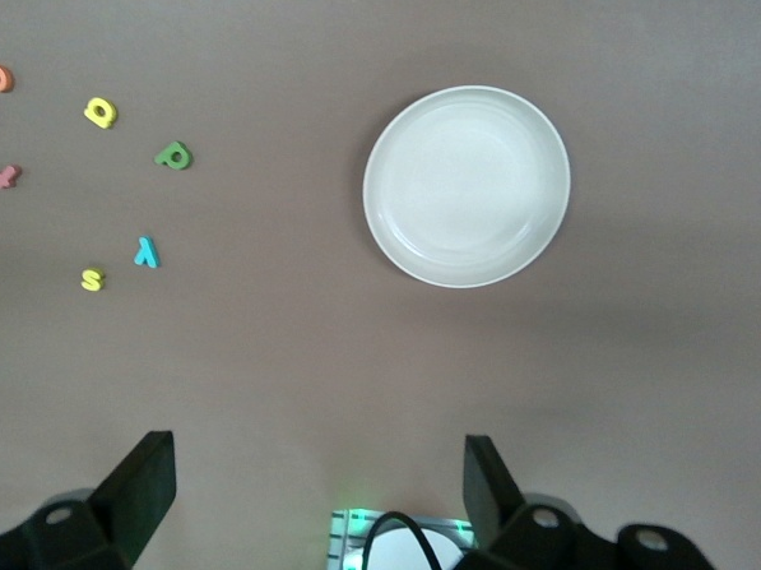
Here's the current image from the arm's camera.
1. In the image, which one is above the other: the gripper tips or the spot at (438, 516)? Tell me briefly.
The gripper tips appear above the spot at (438, 516) in the image.
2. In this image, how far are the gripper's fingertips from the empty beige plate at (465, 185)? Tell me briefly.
Straight-line range from the fingertips to the empty beige plate at (465, 185): 0.380 m.
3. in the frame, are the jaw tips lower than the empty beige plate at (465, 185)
Yes.
